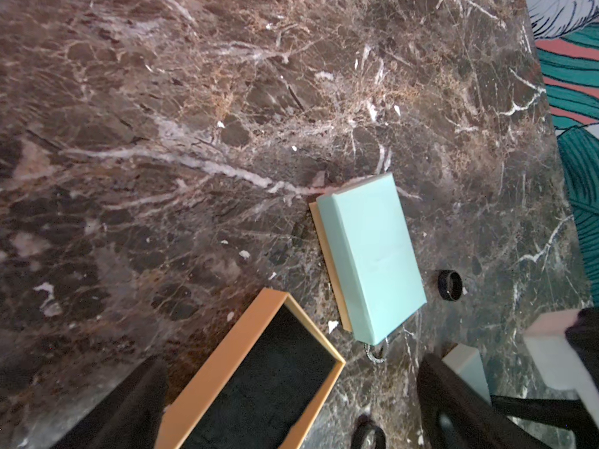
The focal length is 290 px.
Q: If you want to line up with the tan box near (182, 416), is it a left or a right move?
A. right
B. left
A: B
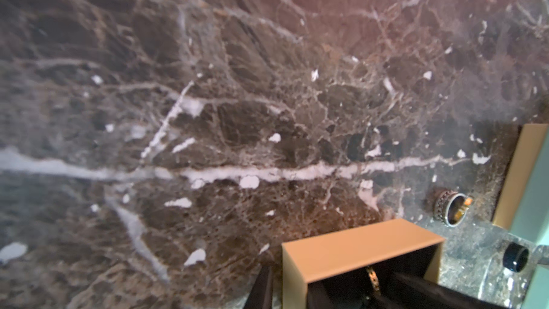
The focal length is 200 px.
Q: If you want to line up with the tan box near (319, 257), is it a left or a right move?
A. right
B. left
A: A
